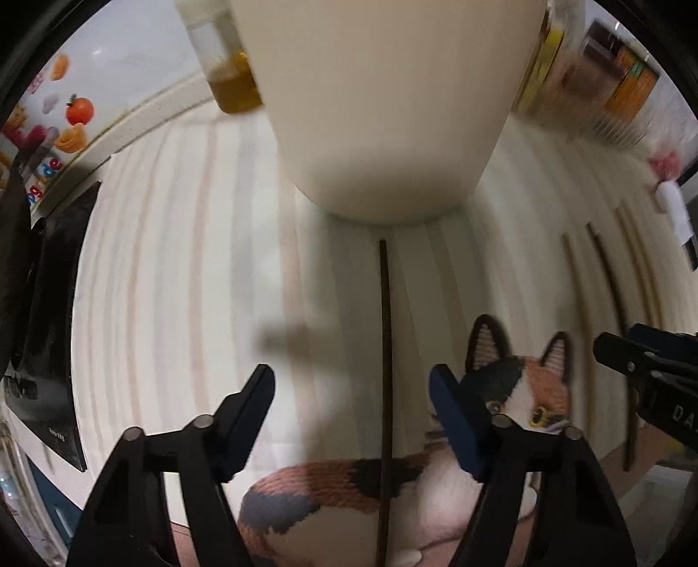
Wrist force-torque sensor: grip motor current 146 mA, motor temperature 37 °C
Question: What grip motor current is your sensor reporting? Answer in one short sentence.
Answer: The grip motor current is 146 mA.

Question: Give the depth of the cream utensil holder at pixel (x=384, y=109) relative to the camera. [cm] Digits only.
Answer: 8.3

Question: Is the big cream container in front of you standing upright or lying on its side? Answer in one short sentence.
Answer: The big cream container is standing upright.

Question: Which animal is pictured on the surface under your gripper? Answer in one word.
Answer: Cat

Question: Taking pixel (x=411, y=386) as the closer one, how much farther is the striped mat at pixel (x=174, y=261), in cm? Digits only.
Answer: 3.2

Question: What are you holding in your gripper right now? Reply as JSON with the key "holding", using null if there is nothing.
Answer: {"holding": null}

